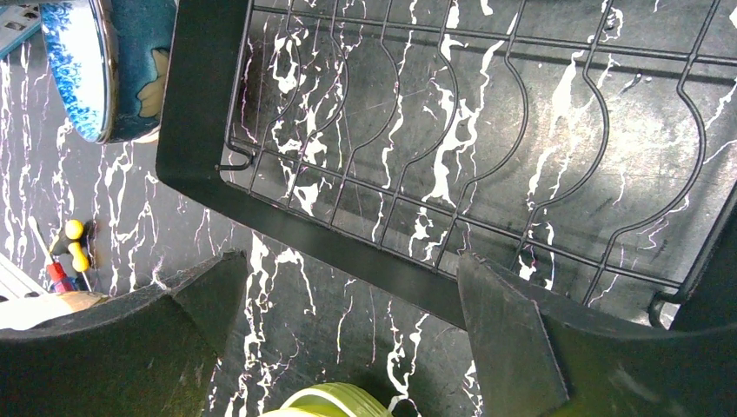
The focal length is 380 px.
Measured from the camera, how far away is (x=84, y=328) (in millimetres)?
69

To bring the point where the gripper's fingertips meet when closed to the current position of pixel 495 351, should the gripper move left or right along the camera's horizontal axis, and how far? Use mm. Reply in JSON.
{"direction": "right", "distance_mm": 43}

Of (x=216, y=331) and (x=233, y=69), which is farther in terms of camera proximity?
(x=233, y=69)

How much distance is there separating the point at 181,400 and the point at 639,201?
0.204 metres

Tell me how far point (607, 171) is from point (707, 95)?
49 millimetres

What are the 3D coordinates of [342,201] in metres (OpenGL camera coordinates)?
(-0.018, 0.007, -0.260)

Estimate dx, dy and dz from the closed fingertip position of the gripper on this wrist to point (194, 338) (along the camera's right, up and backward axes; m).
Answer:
(-0.041, -0.018, 0.044)

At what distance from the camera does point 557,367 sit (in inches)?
2.82

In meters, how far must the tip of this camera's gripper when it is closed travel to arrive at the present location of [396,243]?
0.097

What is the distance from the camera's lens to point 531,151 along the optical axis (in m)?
0.200

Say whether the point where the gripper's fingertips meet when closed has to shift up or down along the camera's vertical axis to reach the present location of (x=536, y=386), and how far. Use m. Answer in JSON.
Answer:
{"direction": "down", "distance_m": 0.020}

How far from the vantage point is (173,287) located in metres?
0.099

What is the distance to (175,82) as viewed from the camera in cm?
23.1

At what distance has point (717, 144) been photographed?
16.4 centimetres

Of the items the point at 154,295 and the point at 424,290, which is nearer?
the point at 154,295

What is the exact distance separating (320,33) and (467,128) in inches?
4.84

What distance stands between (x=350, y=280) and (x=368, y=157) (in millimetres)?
85

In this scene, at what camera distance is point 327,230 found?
0.867 ft

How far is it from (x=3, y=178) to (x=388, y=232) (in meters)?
0.595

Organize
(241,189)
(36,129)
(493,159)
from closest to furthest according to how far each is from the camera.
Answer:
(493,159) < (241,189) < (36,129)

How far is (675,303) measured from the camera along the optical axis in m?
0.176

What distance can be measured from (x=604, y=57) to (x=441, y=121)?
86 mm

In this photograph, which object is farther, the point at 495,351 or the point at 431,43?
the point at 431,43

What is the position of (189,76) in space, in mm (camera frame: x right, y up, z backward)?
(-114, 86, -237)

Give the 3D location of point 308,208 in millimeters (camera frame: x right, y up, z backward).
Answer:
(-44, 3, -274)

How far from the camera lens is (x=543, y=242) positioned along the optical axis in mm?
201

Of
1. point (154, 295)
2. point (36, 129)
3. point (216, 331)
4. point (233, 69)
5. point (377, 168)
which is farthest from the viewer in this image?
point (36, 129)
